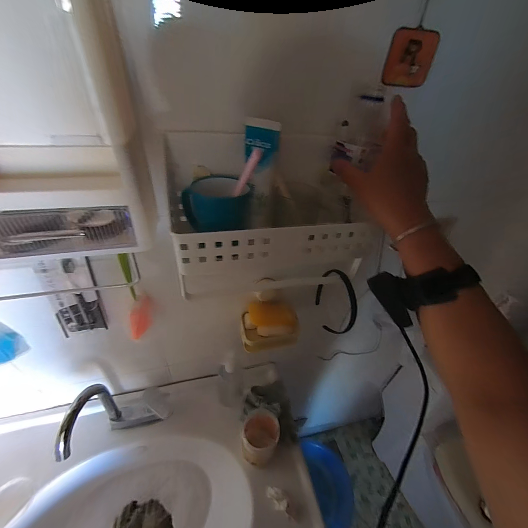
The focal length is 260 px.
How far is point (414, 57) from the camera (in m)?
0.37
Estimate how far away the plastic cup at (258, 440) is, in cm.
61.8
